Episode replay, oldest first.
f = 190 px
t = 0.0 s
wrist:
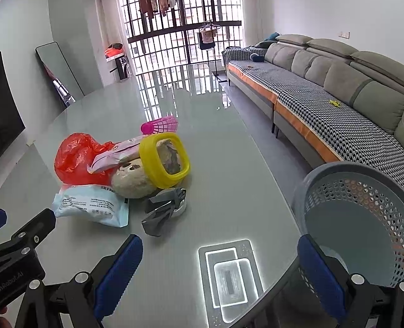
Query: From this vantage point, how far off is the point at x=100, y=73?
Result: 200.6 centimetres.
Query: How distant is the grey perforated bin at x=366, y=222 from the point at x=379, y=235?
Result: 4.4 centimetres.
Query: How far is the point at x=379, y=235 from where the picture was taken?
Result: 24.6 centimetres.
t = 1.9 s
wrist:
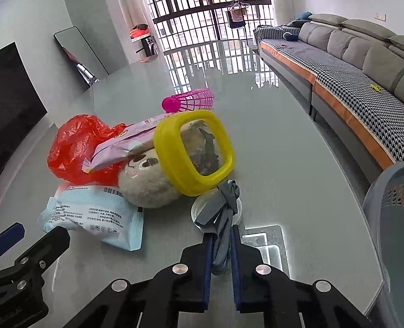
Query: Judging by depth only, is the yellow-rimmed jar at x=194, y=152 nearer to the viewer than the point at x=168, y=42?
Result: Yes.
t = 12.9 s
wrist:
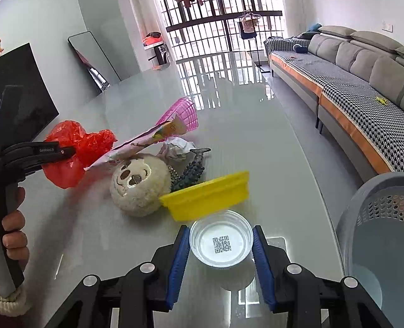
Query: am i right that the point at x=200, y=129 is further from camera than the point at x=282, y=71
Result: No.
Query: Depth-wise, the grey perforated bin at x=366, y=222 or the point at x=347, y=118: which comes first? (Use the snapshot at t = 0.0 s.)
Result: The grey perforated bin at x=366, y=222.
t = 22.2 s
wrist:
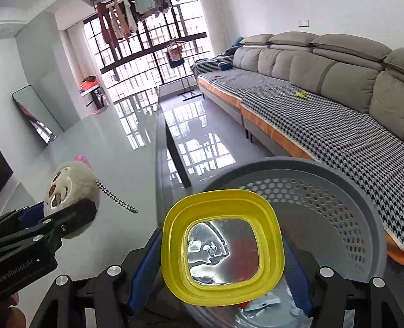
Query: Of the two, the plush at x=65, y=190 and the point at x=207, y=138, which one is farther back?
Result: The point at x=207, y=138.
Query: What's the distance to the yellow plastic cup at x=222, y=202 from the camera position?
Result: 12.4 centimetres.
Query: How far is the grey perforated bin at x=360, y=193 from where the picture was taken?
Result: 18.5 centimetres.
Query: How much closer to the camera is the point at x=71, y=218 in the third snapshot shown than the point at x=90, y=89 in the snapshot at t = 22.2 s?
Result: 253.2 centimetres.
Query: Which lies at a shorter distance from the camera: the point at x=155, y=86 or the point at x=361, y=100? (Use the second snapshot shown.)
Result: The point at x=155, y=86.
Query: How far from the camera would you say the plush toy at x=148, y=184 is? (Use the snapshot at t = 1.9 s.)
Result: 14.2 centimetres.
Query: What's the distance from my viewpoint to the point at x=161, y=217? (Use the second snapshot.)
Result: 17.5 centimetres.
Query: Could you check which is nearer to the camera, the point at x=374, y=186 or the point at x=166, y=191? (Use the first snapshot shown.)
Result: The point at x=166, y=191.
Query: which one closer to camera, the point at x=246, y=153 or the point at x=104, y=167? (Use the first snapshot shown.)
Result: The point at x=104, y=167.
